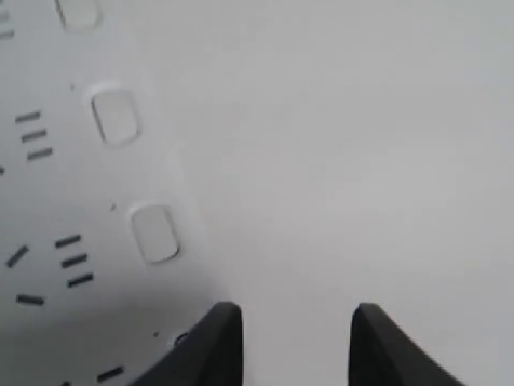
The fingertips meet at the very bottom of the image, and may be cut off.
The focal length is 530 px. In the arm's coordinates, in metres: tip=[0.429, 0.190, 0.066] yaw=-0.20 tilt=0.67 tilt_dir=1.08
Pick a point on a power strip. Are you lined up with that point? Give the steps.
Power strip: pixel (44, 199)
Spot straight below the gripper: (239, 372)
Gap right in the picture ≈ -0.068 m
Gap up in the picture ≈ 0.050 m
Picture right, in the arm's axes = (cos(yaw), sin(yaw)) = (cos(-0.20), sin(-0.20)) = (0.980, -0.199)
Picture up, in the arm's axes = (-sin(yaw), cos(yaw)) = (0.199, 0.980)
Move = gap right · picture right + gap up · picture up = -0.068 · (0.980, -0.199) + 0.050 · (0.199, 0.980) = (-0.057, 0.063) m
New position = tip + move = (0.429, 0.190) + (-0.057, 0.063) = (0.372, 0.253) m
Distance to move = √((-0.057)² + 0.063²) = 0.085 m
Lined up (within 0.02 m)? 0.085 ≥ 0.02, so no
